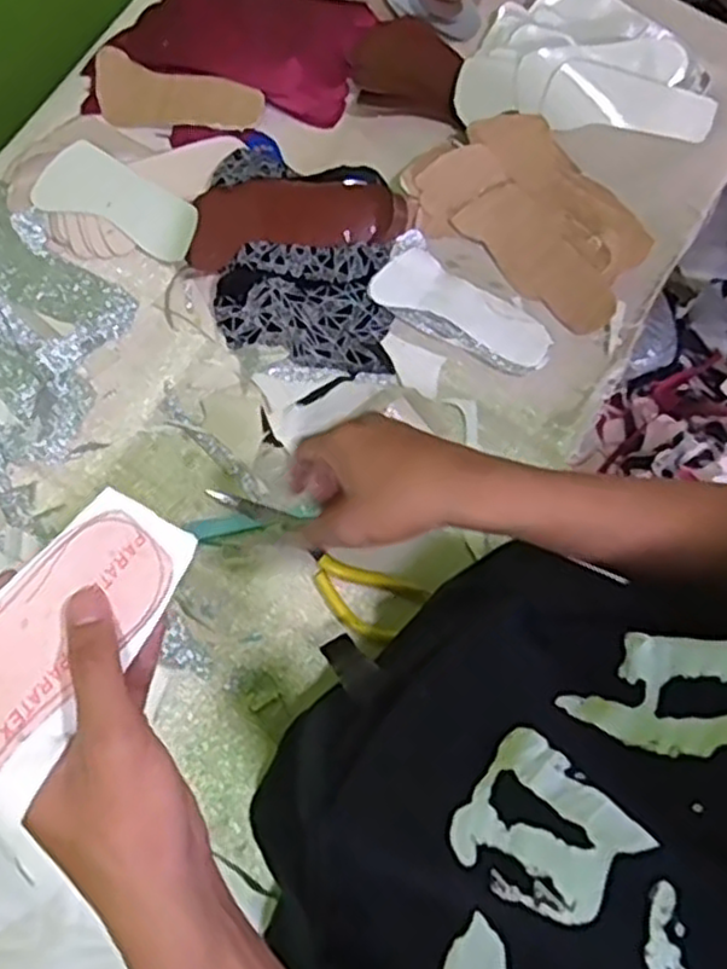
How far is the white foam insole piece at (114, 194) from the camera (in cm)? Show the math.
Opposite edges: (42, 170), (194, 233)
Actual size ~ 15.2 cm
Size in the image = sqrt((194 - 42)**2 + (233 - 170)**2) = 165 px
Focal length ~ 820 px
Depth = focal length * actual size / size in the image = 820 * 15.2 / 165 = 75.5 cm
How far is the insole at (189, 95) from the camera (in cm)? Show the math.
Opposite edges: (93, 70), (261, 119)
Actual size ~ 17.4 cm
Size in the image = sqrt((261 - 93)**2 + (119 - 70)**2) = 175 px
Depth = focal length * actual size / size in the image = 820 * 17.4 / 175 = 81.5 cm
